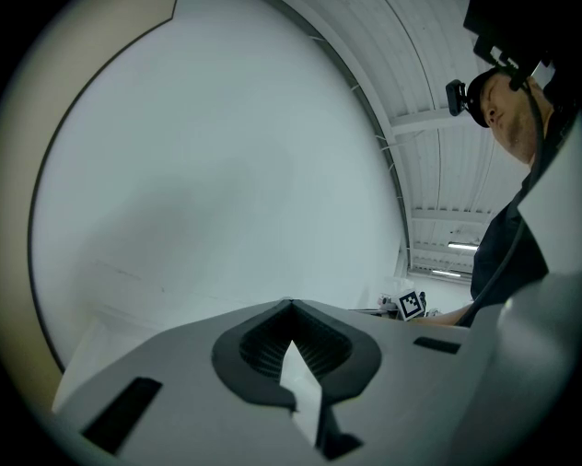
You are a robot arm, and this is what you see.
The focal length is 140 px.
Input: How much more depth does the point at (385, 135) have than the point at (293, 153)?
A: 0.68 m B: 0.24 m C: 0.40 m D: 1.14 m
Output: A
Input: What is the distance between the camera and the point at (163, 267)?
A: 0.15 m B: 0.04 m C: 0.28 m D: 0.08 m
Output: C
Input: farther from camera: the point at (403, 239) or the point at (213, 242)?
A: the point at (403, 239) B: the point at (213, 242)
Output: A
Input: Is the point at (172, 171) or is the point at (277, 250) the farther one from the camera?
A: the point at (172, 171) B: the point at (277, 250)
Output: B
Input: What distance separates the point at (277, 250) from the point at (213, 242)?
A: 0.23 m B: 0.39 m
Output: A
Input: Kindly provide the distance between the point at (403, 239) and the point at (163, 267).
A: 17.31 m B: 10.96 m C: 4.39 m D: 6.93 m
Output: C
Input: Please give distance of the point at (172, 171) from the point at (385, 135).
A: 1.92 m B: 0.96 m C: 0.48 m D: 3.84 m
Output: A
